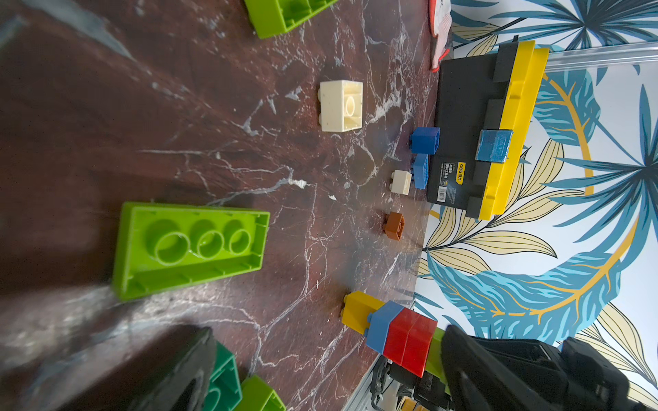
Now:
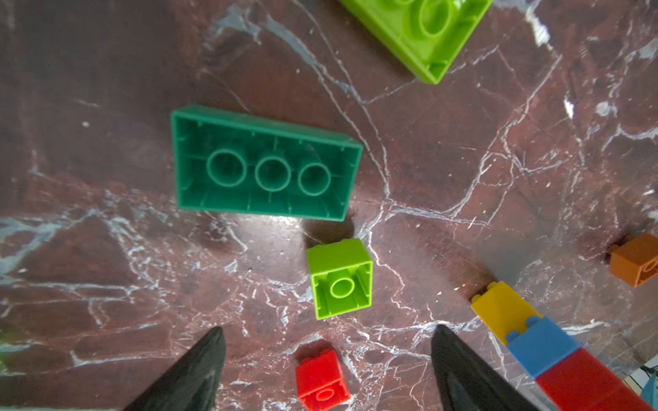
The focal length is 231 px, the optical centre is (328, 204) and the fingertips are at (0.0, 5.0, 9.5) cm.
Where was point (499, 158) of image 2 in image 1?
[313, 246]
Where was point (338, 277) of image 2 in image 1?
[262, 409]
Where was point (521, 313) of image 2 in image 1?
[364, 309]
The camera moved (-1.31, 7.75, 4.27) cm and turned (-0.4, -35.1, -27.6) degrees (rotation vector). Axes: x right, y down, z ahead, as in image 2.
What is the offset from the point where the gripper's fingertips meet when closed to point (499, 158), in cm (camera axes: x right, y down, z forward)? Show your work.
Same point in image 1: (313, 246)
Lens distortion: small
Corrected for the turn = (313, 246) rotated by (0.4, 35.1, 27.6) degrees = (440, 274)
Parallax in y = 274 − 158 = 116 px
Pixels from centre = 274 − 204 = 70 px
Depth = (focal length × move down − pixels from centre × move ahead) / parallax = (231 × 7.75 − 70 × 4.27) / 116 = (1790.25 − 298.9) / 116 = 1491.35 / 116 = 12.9 cm
Right of the camera ≈ 9.6 cm
Down from the camera ≈ -2.4 cm
Offset = (right, down, depth) − fingertips = (9.6, -2.4, 12.9) − (0.0, 5.0, 9.5) = (9.6, -7.4, 3.4) cm
Would closing now pinch that exact spot? no
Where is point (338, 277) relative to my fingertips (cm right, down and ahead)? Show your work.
Same point in image 1: (262, 409)
Lens distortion: small, but non-square pixels can throw off triangulation
Depth by eye ≈ 11.9 cm
Right of the camera ≈ 0.5 cm
Down from the camera ≈ 3.5 cm
Offset = (right, down, depth) − fingertips = (0.5, 3.5, 11.9) − (0.0, 5.0, 9.5) = (0.5, -1.5, 2.4) cm
Would closing now pinch that exact spot? no
